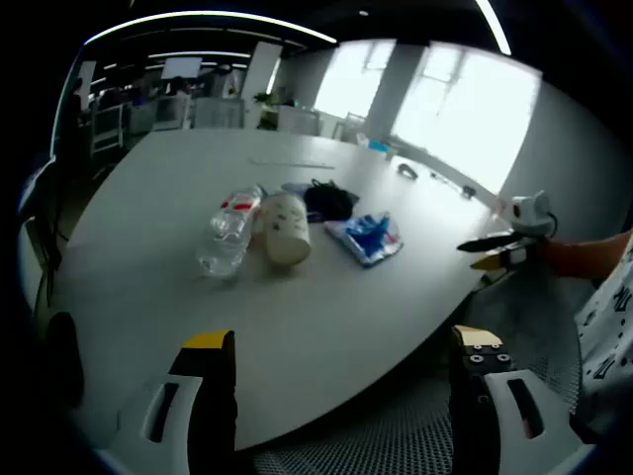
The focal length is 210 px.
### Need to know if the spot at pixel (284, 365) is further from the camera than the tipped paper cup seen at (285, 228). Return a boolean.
false

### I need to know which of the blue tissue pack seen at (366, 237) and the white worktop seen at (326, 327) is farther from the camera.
the blue tissue pack

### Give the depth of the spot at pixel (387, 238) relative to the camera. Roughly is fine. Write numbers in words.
forty centimetres

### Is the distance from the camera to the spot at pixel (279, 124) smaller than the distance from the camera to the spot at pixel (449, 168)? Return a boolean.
true

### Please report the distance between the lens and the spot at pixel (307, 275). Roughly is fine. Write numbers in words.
twenty-seven centimetres

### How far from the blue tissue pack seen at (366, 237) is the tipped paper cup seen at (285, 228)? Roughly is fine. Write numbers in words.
fifteen centimetres

